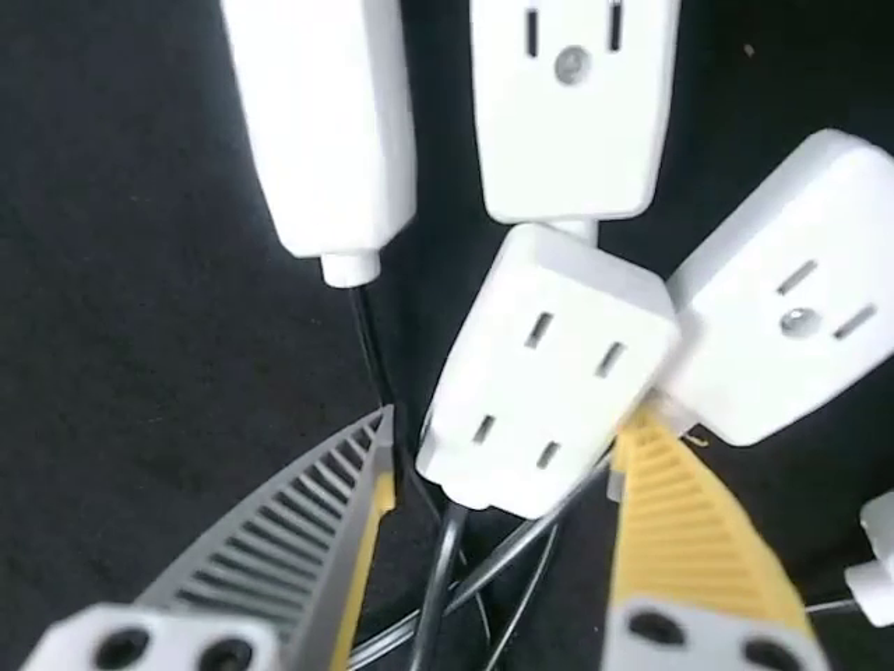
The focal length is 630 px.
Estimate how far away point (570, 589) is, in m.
0.14
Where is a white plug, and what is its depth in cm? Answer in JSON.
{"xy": [321, 66], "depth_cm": 9.4}
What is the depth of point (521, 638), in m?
0.15
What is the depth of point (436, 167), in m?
0.12
